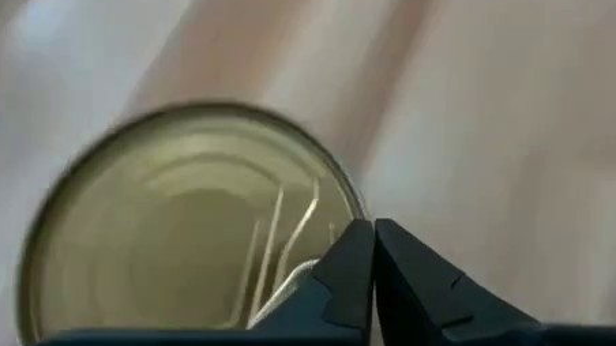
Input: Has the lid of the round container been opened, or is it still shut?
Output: Still shut
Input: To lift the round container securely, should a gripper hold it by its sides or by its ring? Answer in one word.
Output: Sides
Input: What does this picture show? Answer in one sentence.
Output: A blurry close view from above of a gold-coloured metal can lid with a pull tab, on a pale brown streaked surface, with black gripper fingers at the bottom edge.
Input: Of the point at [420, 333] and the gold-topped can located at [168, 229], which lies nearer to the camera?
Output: The point at [420, 333]
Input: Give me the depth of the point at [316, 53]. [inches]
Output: 6.5 inches
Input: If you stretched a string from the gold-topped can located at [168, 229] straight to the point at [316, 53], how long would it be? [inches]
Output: 3.3 inches
